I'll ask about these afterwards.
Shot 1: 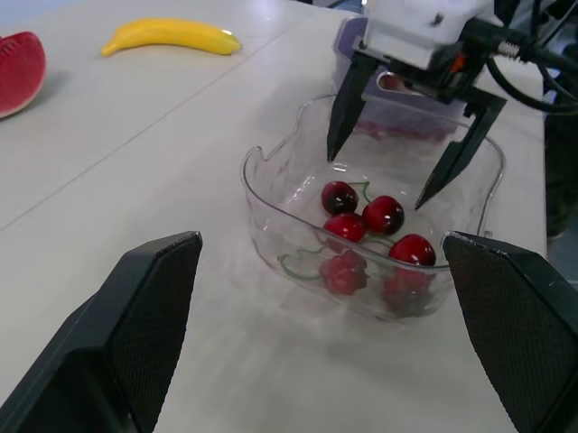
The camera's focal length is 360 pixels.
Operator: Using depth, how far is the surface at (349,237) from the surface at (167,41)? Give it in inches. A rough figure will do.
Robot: Approx. 17 in.
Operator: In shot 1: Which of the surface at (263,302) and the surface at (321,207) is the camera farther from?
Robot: The surface at (321,207).
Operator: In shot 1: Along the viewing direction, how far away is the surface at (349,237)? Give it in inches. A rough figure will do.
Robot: Approx. 10 in.
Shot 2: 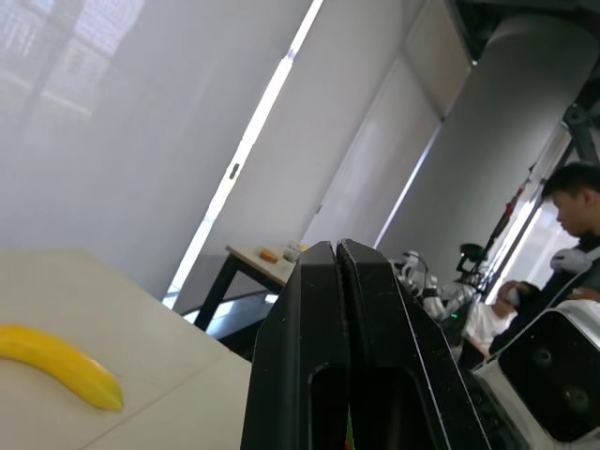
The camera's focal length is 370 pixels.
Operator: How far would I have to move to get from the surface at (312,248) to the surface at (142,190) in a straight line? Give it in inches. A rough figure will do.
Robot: Approx. 41 in.
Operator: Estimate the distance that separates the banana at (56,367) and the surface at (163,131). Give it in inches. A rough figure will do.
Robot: Approx. 29 in.
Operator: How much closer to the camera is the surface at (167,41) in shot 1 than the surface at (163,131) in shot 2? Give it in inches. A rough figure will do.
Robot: 19 in.
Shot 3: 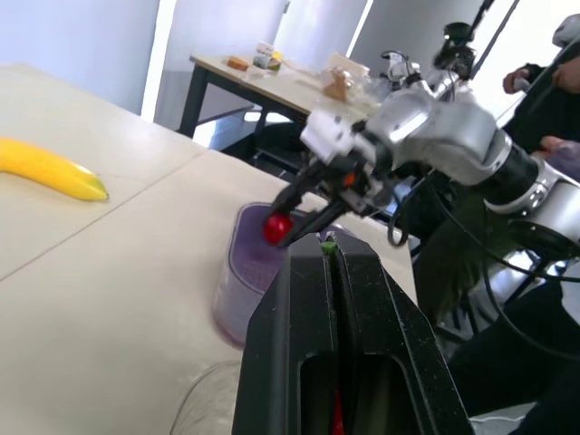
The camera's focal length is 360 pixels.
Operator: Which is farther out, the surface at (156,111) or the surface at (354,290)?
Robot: The surface at (156,111).
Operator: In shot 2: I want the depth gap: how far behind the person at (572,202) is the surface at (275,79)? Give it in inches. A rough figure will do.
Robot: Approx. 13 in.
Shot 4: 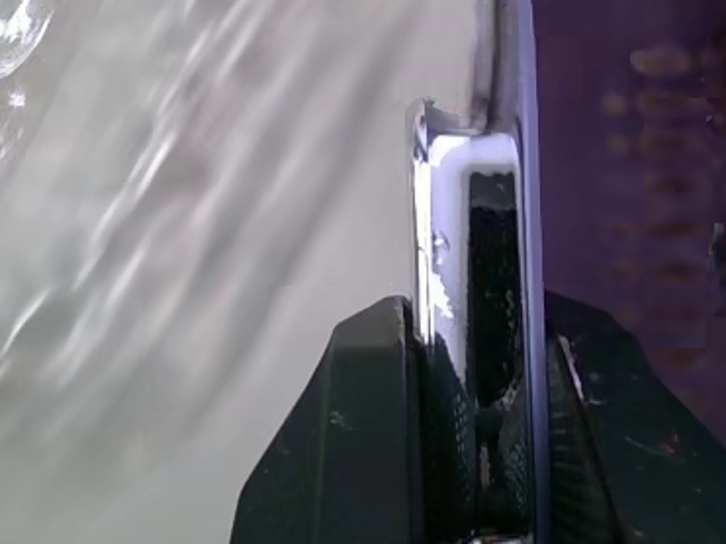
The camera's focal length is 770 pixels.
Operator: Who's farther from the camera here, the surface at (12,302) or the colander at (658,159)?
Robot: The surface at (12,302).
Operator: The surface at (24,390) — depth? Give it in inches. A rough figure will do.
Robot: Approx. 6 in.
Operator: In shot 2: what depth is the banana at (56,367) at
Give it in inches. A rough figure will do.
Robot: Approx. 16 in.
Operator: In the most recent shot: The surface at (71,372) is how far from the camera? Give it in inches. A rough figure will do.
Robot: Approx. 6 in.
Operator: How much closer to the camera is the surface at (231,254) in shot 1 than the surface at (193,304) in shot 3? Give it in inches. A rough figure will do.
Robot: 3 in.
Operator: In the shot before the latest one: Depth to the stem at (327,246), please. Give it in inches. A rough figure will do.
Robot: Approx. 3 in.
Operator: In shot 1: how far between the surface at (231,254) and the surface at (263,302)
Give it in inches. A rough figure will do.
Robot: Approx. 2 in.
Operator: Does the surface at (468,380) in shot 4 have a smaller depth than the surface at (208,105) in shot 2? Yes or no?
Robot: Yes.
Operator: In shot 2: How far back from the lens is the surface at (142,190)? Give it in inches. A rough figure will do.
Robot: Approx. 40 in.
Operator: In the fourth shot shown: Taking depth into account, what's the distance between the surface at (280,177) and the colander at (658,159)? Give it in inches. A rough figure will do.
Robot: Approx. 3 in.
